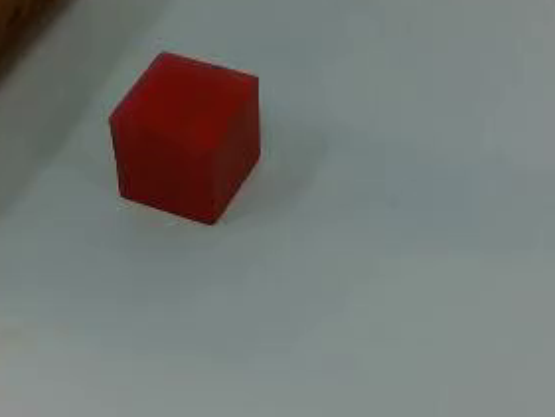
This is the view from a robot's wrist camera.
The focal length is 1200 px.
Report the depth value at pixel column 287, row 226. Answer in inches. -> I'd say 21.0 in.
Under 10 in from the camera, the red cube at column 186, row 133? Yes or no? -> no
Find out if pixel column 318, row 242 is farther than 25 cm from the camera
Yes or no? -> yes
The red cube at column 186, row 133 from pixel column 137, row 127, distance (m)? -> Somewhere around 0.022 m.
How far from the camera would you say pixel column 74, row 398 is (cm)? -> 46.9 cm.
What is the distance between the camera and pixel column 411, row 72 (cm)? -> That's 60.6 cm.
